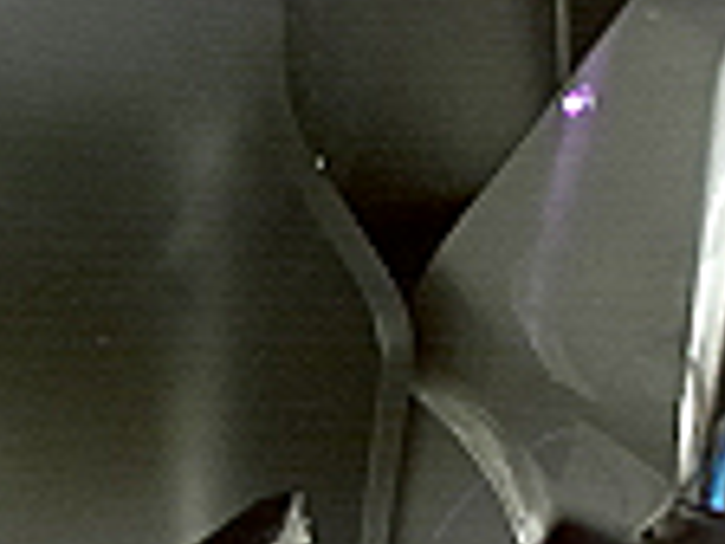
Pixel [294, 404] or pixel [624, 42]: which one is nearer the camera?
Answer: pixel [624, 42]
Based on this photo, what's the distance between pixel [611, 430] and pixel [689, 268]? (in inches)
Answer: 1.5
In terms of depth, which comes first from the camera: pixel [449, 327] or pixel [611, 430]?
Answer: pixel [611, 430]
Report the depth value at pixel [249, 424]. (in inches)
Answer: 5.9
